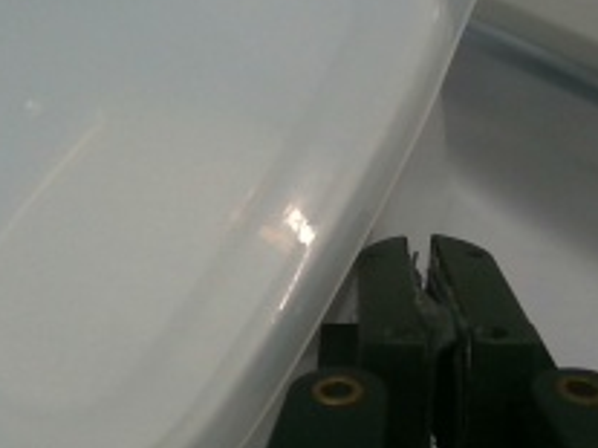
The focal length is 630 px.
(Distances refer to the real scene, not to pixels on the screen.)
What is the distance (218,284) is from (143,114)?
61mm

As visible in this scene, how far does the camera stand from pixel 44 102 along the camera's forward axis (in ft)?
0.653

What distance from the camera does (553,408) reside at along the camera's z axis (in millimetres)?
65

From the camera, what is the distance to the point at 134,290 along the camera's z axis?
16.5 centimetres

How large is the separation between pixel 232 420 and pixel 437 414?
2.62 inches

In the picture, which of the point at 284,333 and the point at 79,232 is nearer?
the point at 284,333

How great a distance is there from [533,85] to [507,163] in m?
0.025

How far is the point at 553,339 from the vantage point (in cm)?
13.1

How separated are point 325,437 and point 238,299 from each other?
0.087 m

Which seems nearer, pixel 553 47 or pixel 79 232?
pixel 553 47

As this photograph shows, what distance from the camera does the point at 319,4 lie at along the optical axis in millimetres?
178

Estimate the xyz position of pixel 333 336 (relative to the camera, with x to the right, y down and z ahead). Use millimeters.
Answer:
(5, 16, 90)

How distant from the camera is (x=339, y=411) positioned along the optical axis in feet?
0.220

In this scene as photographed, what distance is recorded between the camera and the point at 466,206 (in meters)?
0.152

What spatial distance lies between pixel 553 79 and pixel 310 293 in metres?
0.087

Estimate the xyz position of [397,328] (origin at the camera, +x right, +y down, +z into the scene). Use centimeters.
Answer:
(1.3, 1.3, 8.0)

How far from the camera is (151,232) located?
17.0cm

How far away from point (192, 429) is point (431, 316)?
72mm

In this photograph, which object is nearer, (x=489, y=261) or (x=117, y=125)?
(x=489, y=261)

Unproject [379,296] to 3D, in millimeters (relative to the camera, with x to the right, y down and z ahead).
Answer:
(12, 10, 88)

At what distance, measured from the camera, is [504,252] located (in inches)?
5.67

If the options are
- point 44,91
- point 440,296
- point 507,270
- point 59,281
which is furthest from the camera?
point 44,91

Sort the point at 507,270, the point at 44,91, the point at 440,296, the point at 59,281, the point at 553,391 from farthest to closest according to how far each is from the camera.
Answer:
1. the point at 44,91
2. the point at 59,281
3. the point at 507,270
4. the point at 440,296
5. the point at 553,391
